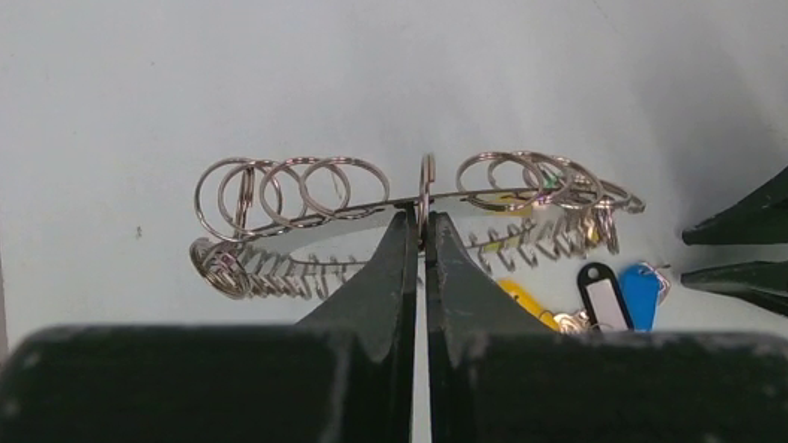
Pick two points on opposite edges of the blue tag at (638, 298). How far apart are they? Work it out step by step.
Real span ≈ 2.1 cm
Endpoints: (625, 303), (660, 291)
Apparent span = √((660 − 625)² + (303 − 291)²) = 37 px
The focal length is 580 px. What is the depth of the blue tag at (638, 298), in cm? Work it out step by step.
Depth = focal length × real span / apparent span = 580 × 2.1 / 37 = 32.9 cm
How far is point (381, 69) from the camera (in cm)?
39.0
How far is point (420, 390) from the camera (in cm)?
9.2
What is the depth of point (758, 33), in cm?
35.9
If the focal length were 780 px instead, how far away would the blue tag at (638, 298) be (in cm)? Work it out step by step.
Depth = focal length × real span / apparent span = 780 × 2.1 / 37 = 44.3 cm
